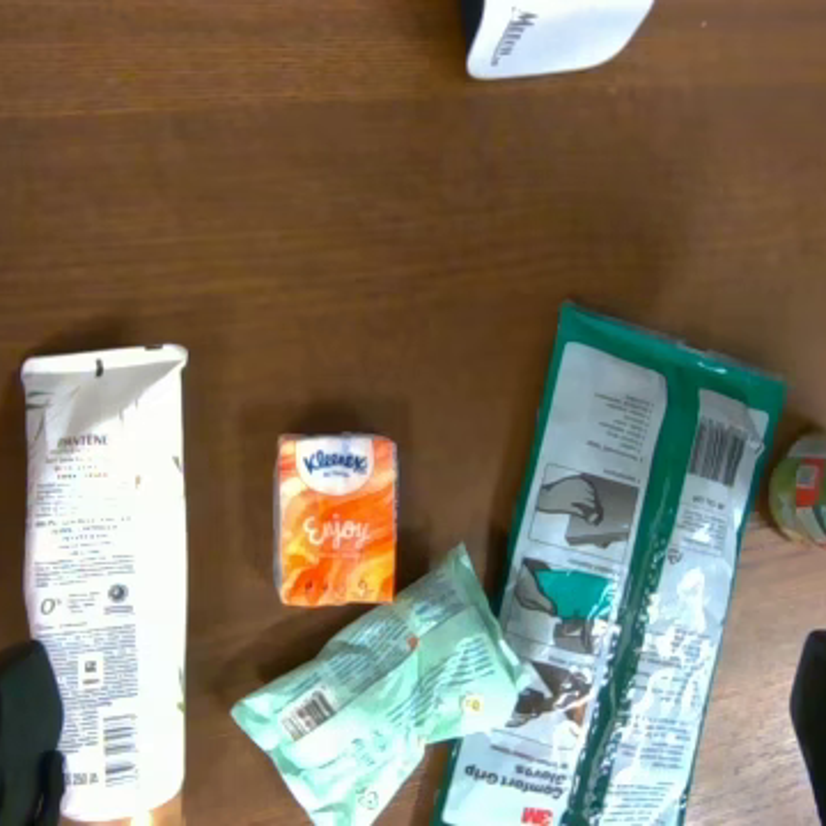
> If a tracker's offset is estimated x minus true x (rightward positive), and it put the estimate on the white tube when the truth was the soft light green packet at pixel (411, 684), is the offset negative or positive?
Negative.
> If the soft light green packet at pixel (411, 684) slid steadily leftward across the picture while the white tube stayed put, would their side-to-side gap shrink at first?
Yes.
